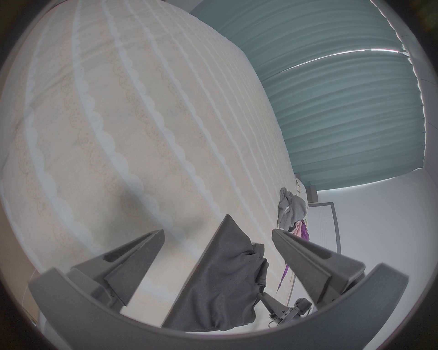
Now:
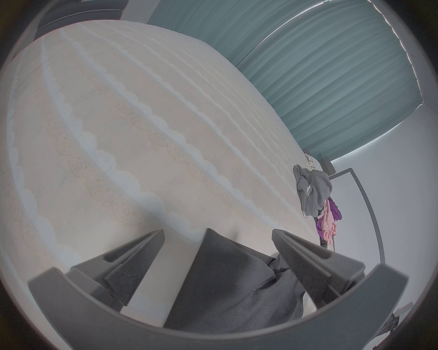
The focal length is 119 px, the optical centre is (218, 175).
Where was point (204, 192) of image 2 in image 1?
[228, 194]
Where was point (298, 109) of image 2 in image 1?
[302, 137]
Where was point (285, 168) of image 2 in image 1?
[274, 188]
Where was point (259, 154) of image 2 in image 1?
[259, 175]
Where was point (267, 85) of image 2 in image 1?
[282, 107]
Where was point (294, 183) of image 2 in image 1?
[277, 201]
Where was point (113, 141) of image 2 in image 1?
[192, 155]
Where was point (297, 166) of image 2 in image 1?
[284, 188]
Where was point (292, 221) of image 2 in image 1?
[268, 227]
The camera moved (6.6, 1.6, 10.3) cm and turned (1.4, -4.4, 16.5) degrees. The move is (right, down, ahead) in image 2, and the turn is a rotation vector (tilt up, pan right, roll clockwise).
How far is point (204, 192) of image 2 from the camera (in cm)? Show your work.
Same point in image 1: (228, 194)
Lens distortion: small
Corrected for the turn = (228, 194) rotated by (-1.4, 4.4, -16.5) degrees = (243, 192)
Parallax in x = 243 - 204 = 39 px
Pixels from centre = 243 - 218 = 25 px
Depth = (focal length * move right - pixels from centre * move ahead) / parallax = (119 * 6.6 - 25 * 10.3) / 39 = (785.4 - 257.5) / 39 = 527.9 / 39 = 13.5 cm
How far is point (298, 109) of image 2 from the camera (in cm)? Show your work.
Same point in image 1: (302, 137)
Lens distortion: too large to triangulate
Depth: about 109.4 cm
